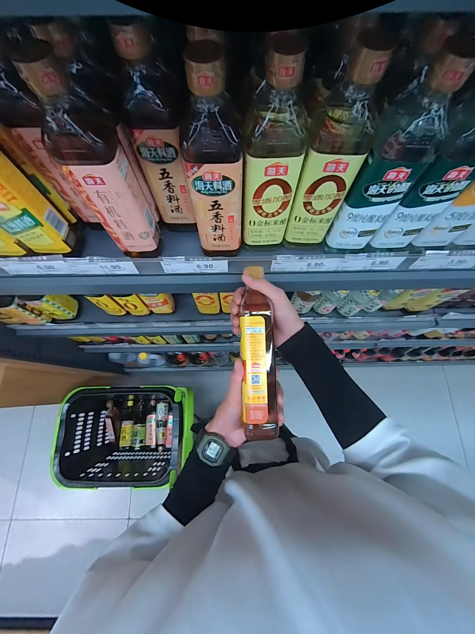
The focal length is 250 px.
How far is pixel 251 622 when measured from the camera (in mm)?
182

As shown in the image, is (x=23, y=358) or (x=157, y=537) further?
(x=23, y=358)

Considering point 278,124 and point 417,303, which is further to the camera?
point 417,303

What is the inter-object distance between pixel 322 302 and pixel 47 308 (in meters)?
0.689

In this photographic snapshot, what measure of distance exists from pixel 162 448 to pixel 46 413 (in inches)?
30.84

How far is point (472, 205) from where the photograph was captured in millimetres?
307

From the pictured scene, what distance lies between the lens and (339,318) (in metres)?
0.691

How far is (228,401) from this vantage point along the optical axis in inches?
13.89

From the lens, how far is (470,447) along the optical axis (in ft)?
4.877

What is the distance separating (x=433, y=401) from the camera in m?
1.447

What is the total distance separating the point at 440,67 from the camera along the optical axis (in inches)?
7.75

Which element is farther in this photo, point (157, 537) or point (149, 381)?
point (149, 381)

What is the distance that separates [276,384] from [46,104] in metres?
0.380

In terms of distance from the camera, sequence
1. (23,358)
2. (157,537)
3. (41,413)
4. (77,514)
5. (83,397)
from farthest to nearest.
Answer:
(41,413)
(77,514)
(83,397)
(23,358)
(157,537)

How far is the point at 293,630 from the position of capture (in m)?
0.170

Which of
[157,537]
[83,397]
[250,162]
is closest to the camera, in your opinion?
[250,162]

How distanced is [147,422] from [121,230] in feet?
3.979

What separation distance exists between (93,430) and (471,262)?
1462 mm

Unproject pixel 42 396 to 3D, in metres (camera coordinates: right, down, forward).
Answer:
(-0.807, 0.329, 1.026)

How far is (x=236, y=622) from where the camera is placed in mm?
186

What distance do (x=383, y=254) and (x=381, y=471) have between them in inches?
11.69

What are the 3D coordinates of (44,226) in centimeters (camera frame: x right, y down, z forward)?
(-25.9, -12.1, 33.1)

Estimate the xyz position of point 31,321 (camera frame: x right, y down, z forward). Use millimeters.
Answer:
(-538, 11, 646)
